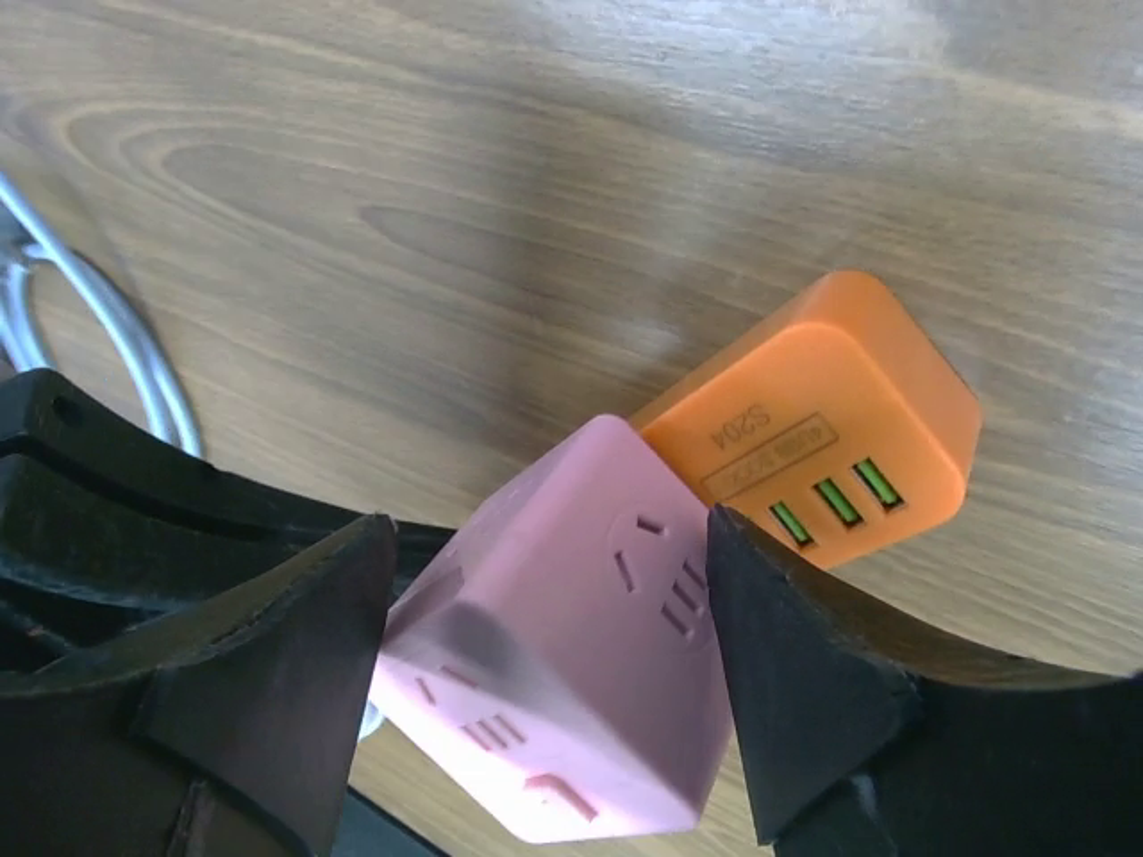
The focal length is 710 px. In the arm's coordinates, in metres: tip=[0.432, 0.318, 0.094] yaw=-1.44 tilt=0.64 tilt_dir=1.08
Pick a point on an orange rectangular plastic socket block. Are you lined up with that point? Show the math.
Orange rectangular plastic socket block: at (815, 440)
Spot straight below the gripper: (644, 434)
Offset right in the picture ≈ 0.045 m
Offset up in the picture ≈ 0.021 m
Picture right, in the arm's axes = (cos(yaw), sin(yaw)) = (cos(-1.44), sin(-1.44)) = (0.130, -0.991)
Picture up, in the arm's axes = (-sin(yaw), cos(yaw)) = (0.991, 0.130)
Move = offset right * picture right + offset up * picture up = 0.045 * (0.130, -0.991) + 0.021 * (0.991, 0.130) = (0.027, -0.042) m
Goal = tip + move = (0.432, 0.318) + (0.027, -0.042) = (0.459, 0.276) m
Length of the move = sqrt(0.027^2 + (-0.042)^2) = 0.050 m
Lined up (within 0.02 m)? 0.050 >= 0.02, so no
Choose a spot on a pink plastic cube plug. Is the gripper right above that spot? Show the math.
Pink plastic cube plug: at (552, 697)
Spot straight below the gripper: (644, 434)
Offset right in the picture ≈ 0.020 m, ignoring height (the point only appears left of the landing spot because of the viewpoint)
Offset up in the picture ≈ -0.009 m
Picture right, in the arm's axes = (cos(yaw), sin(yaw)) = (cos(-1.44), sin(-1.44)) = (0.130, -0.991)
Picture up, in the arm's axes = (-sin(yaw), cos(yaw)) = (0.991, 0.130)
Move = offset right * picture right + offset up * picture up = 0.020 * (0.130, -0.991) + (-0.009) * (0.991, 0.130) = (-0.006, -0.021) m
Goal = tip + move = (0.432, 0.318) + (-0.006, -0.021) = (0.426, 0.297) m
Length of the move = sqrt((-0.006)^2 + (-0.021)^2) = 0.022 m
Lined up (within 0.02 m)? 0.022 >= 0.02, so no
